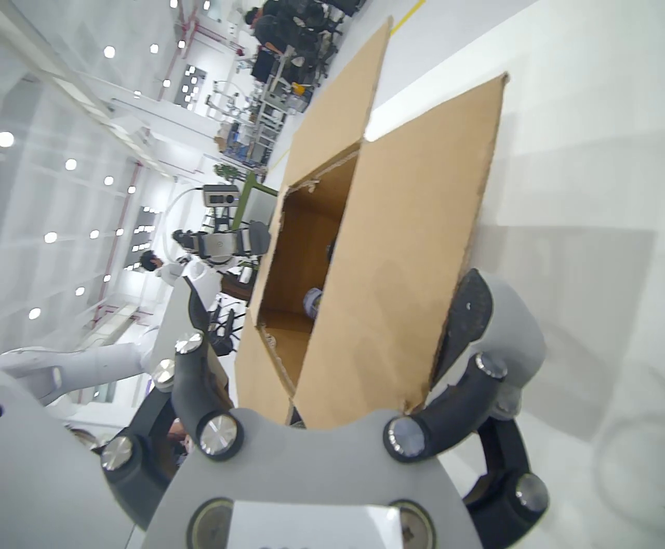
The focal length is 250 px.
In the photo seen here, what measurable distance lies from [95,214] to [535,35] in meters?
7.268

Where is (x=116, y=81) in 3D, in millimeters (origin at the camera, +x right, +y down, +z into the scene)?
(-4271, -3639, 4526)

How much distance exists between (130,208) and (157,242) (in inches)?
42.15

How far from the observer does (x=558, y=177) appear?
0.207 m

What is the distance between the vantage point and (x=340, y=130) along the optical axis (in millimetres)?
259

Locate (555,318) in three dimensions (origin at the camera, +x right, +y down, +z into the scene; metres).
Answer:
(0.182, 0.044, 0.189)

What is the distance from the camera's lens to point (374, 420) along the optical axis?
6.1 cm

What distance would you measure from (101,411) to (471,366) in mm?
7204

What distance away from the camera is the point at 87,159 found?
4571mm

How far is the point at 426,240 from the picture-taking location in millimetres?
115

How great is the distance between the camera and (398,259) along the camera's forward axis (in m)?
0.130

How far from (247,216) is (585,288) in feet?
6.770

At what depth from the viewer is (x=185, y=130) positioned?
525.5 cm

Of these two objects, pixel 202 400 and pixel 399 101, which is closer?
pixel 202 400

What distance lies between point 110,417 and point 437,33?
24.724 feet

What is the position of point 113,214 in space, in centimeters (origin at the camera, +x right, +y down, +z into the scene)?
(-522.1, -117.8, 571.9)

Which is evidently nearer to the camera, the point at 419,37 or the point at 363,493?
the point at 363,493

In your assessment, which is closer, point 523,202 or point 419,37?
point 523,202

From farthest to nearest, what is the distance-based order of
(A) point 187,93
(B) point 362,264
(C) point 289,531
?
(A) point 187,93
(B) point 362,264
(C) point 289,531

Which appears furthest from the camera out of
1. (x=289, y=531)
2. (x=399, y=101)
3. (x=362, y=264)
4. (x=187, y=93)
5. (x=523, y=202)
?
(x=187, y=93)

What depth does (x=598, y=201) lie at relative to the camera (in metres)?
0.176

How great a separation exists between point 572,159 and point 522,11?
9.24 inches

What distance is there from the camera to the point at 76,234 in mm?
4685
